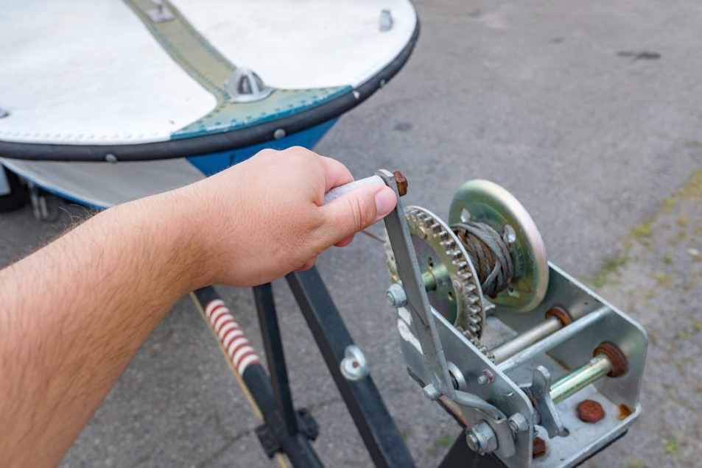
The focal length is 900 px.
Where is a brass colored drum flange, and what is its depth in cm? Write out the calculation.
Pixel: (515, 237)
Edges: (474, 181), (541, 300)
Span in pixels = √((541 - 474)² + (300 - 181)²) = 137 px
Physical span ≈ 11.4 cm
Distance from the camera = focal length · physical span / span in pixels = 900 · 11.4 / 137 = 74.9 cm
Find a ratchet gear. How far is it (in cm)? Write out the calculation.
Pixel: (444, 272)
Edges: (407, 207), (485, 349)
Span in pixels = √((485 - 407)² + (349 - 207)²) = 162 px
Physical span ≈ 12.6 cm
Distance from the camera = focal length · physical span / span in pixels = 900 · 12.6 / 162 = 70.0 cm
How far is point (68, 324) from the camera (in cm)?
56.0
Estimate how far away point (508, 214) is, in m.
0.735
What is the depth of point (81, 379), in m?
0.565
